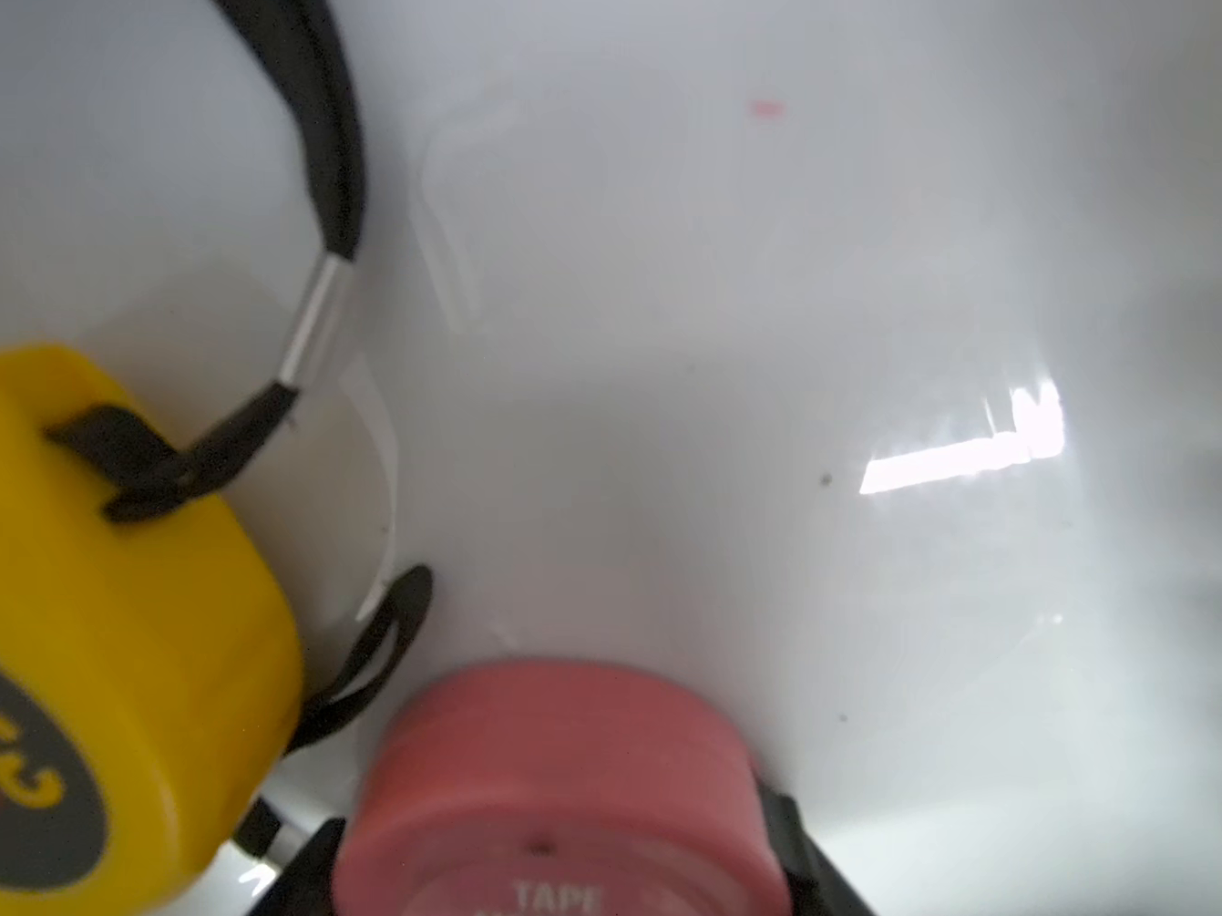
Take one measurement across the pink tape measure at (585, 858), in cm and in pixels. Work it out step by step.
Actual size ≈ 5.0 cm
Endpoints: (351, 827), (785, 885)
Size in the image = sqrt((785 - 351)^2 + (885 - 827)^2) = 438 px
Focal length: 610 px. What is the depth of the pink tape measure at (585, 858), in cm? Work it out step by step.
Depth = focal length * actual size / size in the image = 610 * 5.0 / 438 = 7.0 cm
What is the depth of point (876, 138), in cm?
4.8
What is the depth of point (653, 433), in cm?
6.2
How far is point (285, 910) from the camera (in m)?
0.074
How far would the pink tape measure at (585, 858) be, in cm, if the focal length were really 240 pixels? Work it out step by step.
Depth = focal length * actual size / size in the image = 240 * 5.0 / 438 = 2.7 cm
